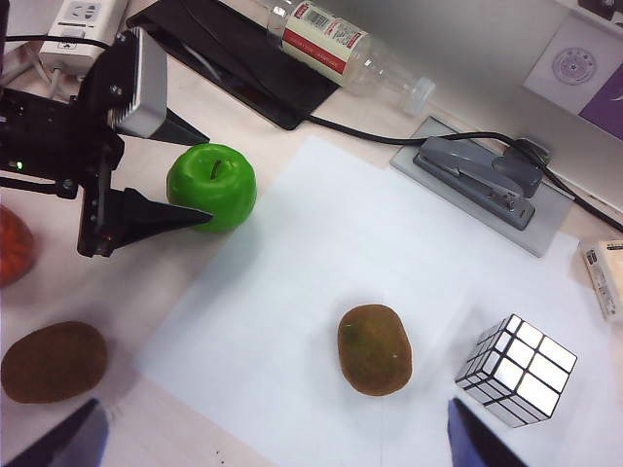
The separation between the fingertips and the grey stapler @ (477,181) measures 42.4 cm.
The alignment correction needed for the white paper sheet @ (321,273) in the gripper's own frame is 0.7 cm right and 17.4 cm down.
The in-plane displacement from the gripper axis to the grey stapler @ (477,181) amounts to 17.1 cm right and 11.8 cm down.
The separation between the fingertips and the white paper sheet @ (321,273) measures 32.8 cm.
